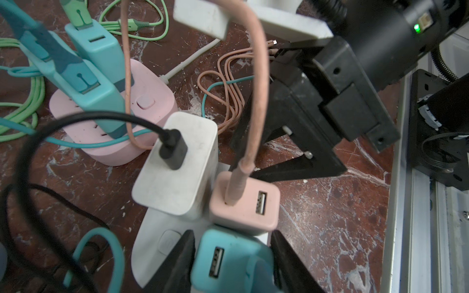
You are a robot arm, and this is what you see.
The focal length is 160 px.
If the frame stays fixed, which way must the picture move to put the socket at column 157, row 235 in the centre, right or left? right
If someone wants the gripper to touch the socket at column 157, row 235, which way, left or right, should they move it in the camera's view? left
